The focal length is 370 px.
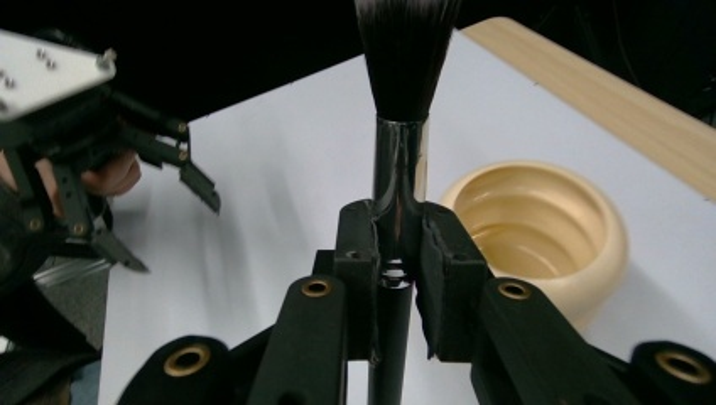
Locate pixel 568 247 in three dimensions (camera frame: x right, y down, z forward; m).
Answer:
(0.143, 0.030, 0.247)

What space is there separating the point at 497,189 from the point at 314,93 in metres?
0.327

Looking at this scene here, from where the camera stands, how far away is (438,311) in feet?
0.249

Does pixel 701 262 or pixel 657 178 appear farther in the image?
pixel 657 178

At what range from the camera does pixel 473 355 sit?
7.4 cm

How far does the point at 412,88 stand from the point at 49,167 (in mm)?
281

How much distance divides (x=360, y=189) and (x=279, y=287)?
124mm

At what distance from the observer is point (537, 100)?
402mm

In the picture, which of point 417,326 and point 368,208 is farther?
point 417,326

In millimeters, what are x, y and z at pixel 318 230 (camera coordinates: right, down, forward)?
(-38, 27, 352)

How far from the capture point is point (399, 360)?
9.8 cm

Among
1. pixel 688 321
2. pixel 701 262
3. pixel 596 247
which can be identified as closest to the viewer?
pixel 596 247

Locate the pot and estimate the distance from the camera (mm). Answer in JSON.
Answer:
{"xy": [542, 228], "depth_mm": 256}

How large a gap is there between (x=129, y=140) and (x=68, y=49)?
0.222 feet

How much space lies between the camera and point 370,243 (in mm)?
80

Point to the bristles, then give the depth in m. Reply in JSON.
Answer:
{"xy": [402, 51], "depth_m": 0.069}

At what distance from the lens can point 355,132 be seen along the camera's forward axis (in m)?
0.431

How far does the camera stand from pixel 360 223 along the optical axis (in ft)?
0.292

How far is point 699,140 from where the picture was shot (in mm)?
356
